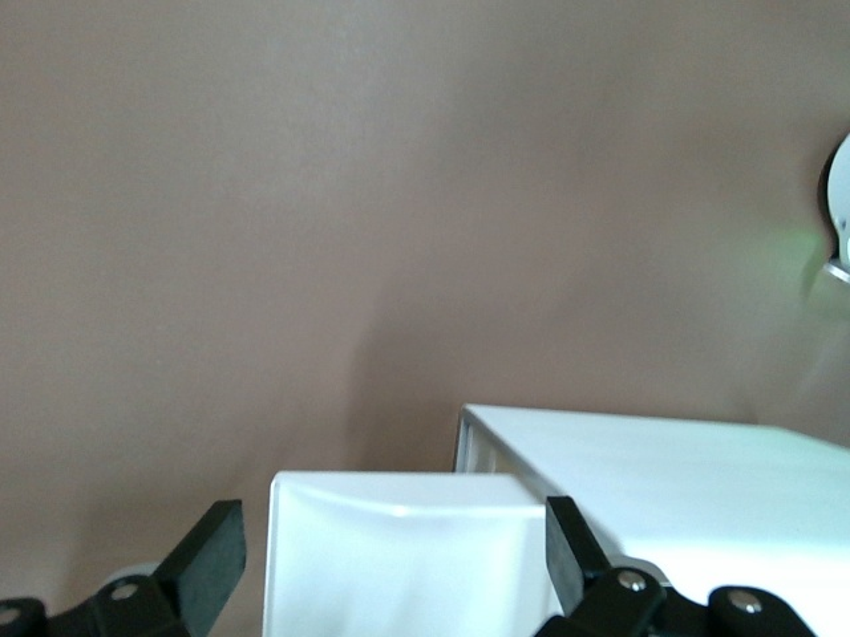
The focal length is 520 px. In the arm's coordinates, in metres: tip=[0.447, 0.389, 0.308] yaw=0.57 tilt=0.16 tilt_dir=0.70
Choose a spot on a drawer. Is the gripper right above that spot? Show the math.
Drawer: at (399, 558)
Going straight down, the gripper lands at: (358, 354)
Error right in the picture ≈ 0.018 m
Error up in the picture ≈ -0.114 m
Picture right, in the arm's axes = (cos(yaw), sin(yaw)) = (cos(0.57), sin(0.57)) = (0.842, 0.540)
Picture up, in the arm's axes = (-sin(yaw), cos(yaw)) = (-0.540, 0.842)
Move = error right × picture right + error up × picture up = 0.018 × (0.842, 0.540) + (-0.114) × (-0.540, 0.842) = (0.077, -0.086) m
New position = tip + move = (0.447, 0.389) + (0.077, -0.086) = (0.524, 0.303) m
Length of the move = √(0.077² + (-0.086)²) = 0.115 m
Lined up (within 0.02 m)? 0.115 ≥ 0.02, so no
